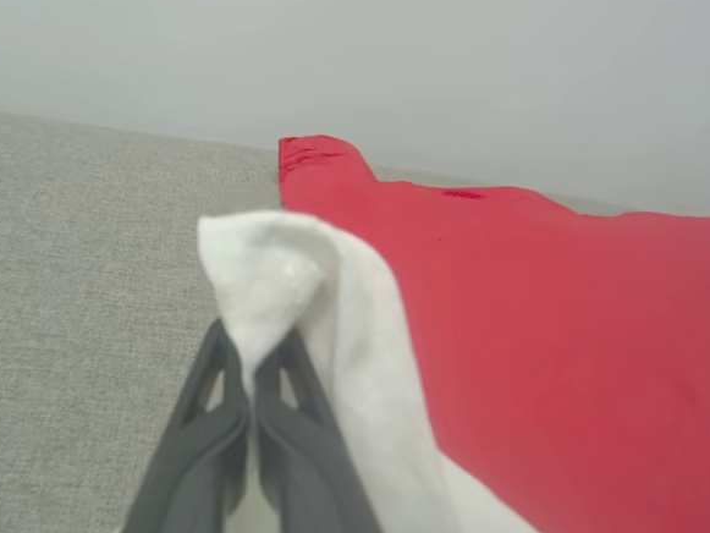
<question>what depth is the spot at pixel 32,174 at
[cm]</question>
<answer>approx. 31.5 cm</answer>
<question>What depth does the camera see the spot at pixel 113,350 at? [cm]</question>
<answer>approx. 22.3 cm</answer>
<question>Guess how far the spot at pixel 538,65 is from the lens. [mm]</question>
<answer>approx. 586 mm</answer>
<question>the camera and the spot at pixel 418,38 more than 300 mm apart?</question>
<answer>yes</answer>
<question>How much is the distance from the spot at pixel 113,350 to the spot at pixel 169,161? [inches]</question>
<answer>approx. 6.9 in</answer>
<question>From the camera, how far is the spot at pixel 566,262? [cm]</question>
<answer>approx. 36.7 cm</answer>
